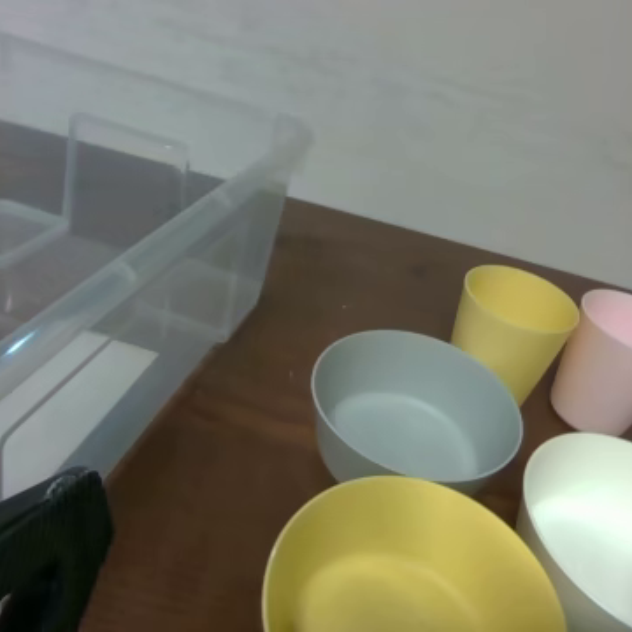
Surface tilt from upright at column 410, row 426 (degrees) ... 86
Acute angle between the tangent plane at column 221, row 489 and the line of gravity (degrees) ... 90
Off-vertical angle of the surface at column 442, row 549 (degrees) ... 15
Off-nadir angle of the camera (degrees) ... 56
